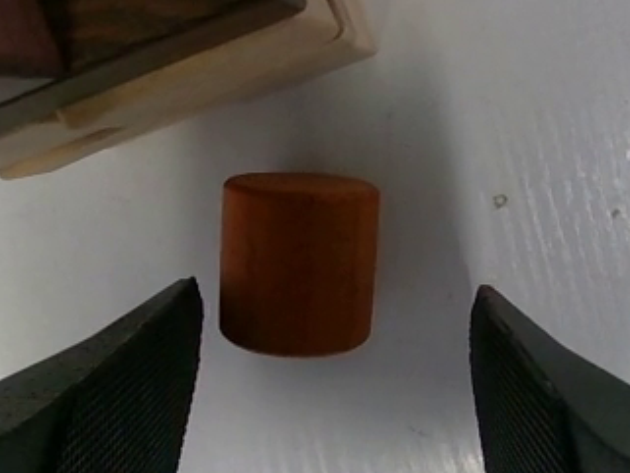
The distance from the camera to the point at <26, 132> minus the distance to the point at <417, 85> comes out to -2 inches.
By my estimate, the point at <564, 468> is 3 inches from the camera.
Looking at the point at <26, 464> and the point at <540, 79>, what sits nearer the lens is the point at <26, 464>.
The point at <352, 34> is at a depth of 5 inches.
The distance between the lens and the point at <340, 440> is 7 inches.
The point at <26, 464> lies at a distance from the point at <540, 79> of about 4 inches.
